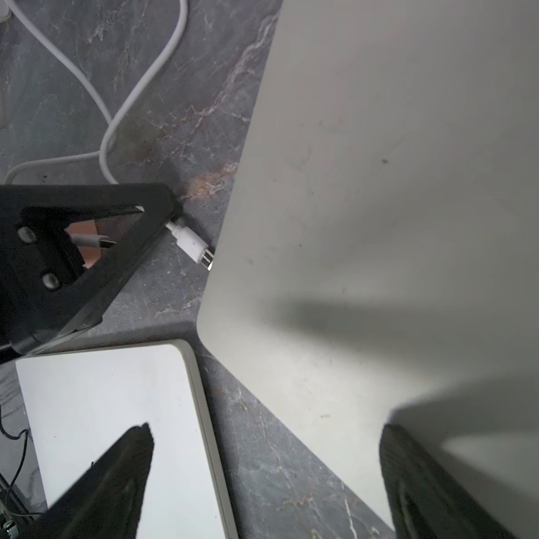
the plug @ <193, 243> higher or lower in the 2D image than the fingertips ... higher
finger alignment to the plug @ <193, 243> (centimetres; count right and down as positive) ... -4.0, -2.9
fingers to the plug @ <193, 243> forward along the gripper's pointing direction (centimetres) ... 8.2
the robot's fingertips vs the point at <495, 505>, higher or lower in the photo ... higher
